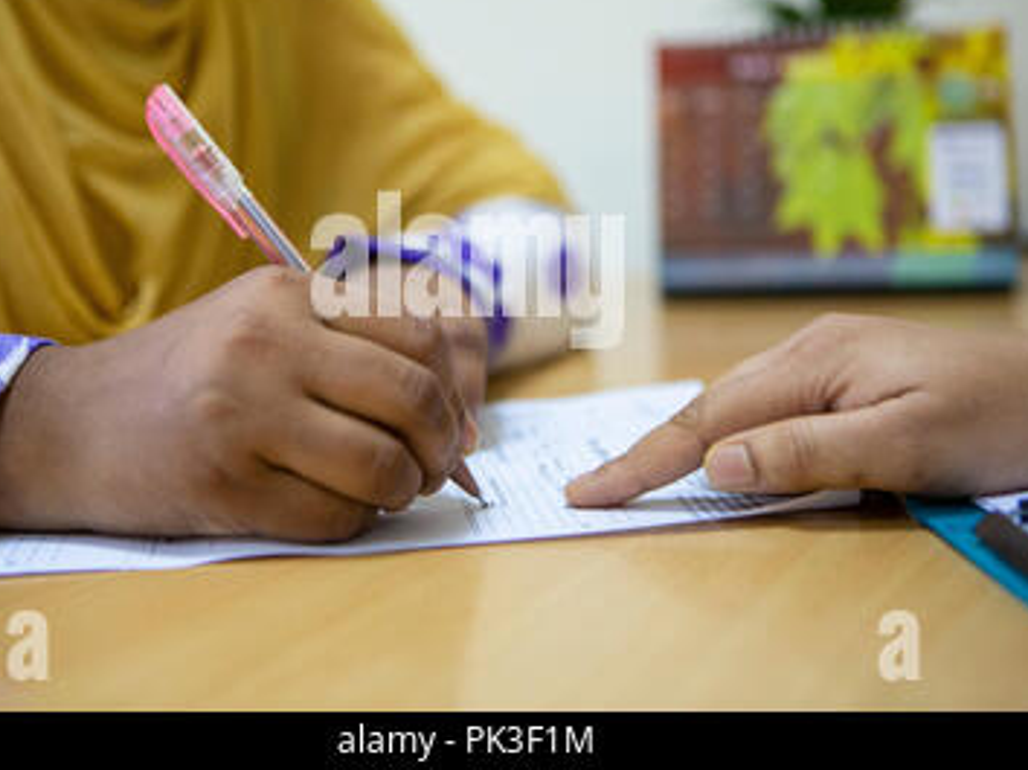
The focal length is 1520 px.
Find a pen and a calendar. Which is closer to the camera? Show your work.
Pen: pixel (230, 196), depth ≈ 43.3 cm
Calendar: pixel (837, 161), depth ≈ 76.6 cm
Comparison: 43.3 < 76.6
Closer: pen
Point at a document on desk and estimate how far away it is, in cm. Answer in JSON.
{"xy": [451, 515], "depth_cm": 42.9}
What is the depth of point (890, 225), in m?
0.763
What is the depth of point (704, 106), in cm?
78.2
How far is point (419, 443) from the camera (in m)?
0.405
